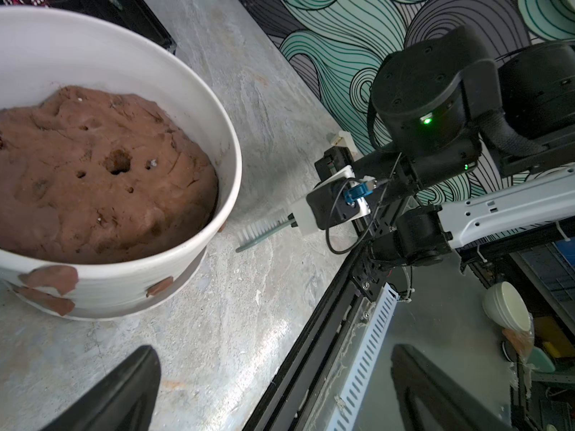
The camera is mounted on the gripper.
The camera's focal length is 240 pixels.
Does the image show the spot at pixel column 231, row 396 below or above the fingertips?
Below
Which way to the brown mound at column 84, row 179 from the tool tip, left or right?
Left
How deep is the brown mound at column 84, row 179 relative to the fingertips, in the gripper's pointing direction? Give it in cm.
12.8 cm
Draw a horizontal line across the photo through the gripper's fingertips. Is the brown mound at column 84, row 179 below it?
No
